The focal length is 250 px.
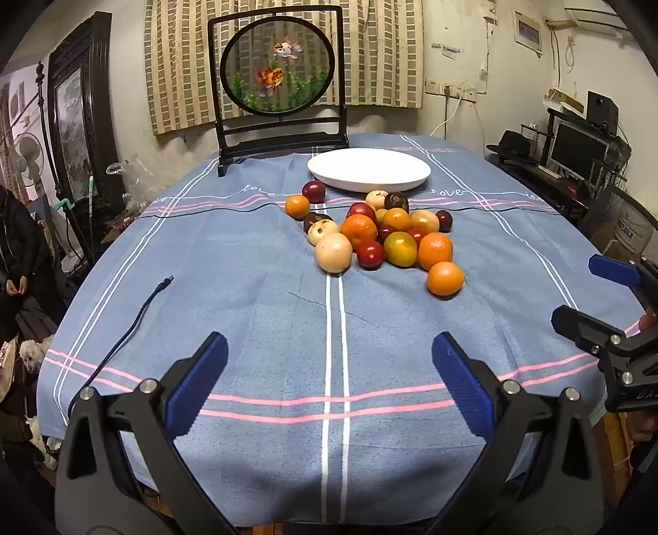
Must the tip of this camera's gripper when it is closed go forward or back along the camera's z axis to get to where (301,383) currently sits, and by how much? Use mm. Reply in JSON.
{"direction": "forward", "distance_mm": 40}

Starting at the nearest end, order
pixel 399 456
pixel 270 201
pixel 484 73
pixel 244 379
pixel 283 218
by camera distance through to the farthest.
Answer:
pixel 399 456 < pixel 244 379 < pixel 283 218 < pixel 270 201 < pixel 484 73

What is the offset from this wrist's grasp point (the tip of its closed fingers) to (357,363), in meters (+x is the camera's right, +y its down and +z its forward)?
(0.023, 0.045, 0.055)

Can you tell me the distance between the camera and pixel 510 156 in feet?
3.33

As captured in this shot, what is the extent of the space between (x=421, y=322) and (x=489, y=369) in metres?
0.15

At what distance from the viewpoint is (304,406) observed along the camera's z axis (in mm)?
153

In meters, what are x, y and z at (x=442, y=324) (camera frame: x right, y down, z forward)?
(0.106, 0.059, 0.215)

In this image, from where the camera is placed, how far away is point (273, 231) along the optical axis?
0.35 metres

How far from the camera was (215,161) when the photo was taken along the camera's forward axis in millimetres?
662

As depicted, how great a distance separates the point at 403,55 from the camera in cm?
88.2

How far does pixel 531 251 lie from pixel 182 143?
1.58 m

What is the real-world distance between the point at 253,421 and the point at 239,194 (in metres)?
0.41

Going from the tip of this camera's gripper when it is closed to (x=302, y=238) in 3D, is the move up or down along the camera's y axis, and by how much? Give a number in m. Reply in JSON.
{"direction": "up", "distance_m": 0.064}

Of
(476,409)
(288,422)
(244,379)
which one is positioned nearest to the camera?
(476,409)

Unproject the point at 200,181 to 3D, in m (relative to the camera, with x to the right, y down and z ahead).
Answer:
(-0.314, -0.195, 0.542)

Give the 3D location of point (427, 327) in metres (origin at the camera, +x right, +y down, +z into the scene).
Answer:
(0.090, 0.061, 0.213)

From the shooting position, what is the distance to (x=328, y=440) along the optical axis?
127mm

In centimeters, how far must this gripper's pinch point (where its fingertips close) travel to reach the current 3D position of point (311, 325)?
9.5

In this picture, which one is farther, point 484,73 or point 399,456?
point 484,73

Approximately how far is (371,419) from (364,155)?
575 millimetres

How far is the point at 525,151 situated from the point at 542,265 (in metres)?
1.23

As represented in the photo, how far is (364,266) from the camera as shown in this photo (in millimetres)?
287

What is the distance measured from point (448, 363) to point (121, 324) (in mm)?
316

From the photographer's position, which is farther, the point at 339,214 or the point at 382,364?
the point at 339,214

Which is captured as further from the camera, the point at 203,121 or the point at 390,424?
the point at 203,121

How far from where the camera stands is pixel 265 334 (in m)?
0.21

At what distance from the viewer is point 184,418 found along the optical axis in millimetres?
61
